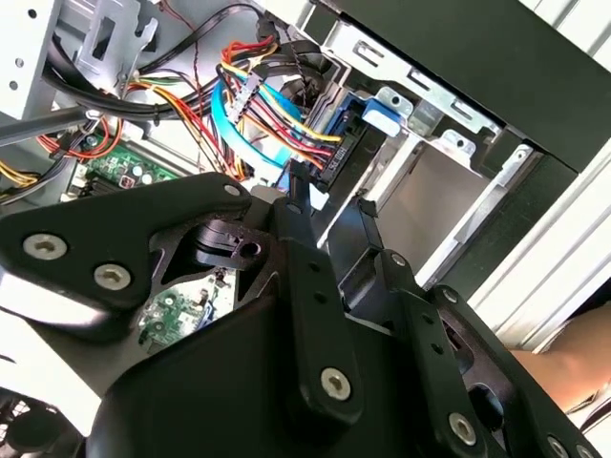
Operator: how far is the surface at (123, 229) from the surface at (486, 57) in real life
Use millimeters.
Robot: Approximately 144 millimeters.
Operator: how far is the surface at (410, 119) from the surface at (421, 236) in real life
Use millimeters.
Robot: Approximately 90 millimeters.
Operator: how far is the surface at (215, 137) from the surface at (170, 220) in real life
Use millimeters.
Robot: Approximately 188 millimeters.
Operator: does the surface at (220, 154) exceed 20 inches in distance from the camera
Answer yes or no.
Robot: no
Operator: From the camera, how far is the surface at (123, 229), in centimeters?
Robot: 7.7 centimeters or so.
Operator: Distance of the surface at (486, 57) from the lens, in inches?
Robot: Around 5.7 inches.
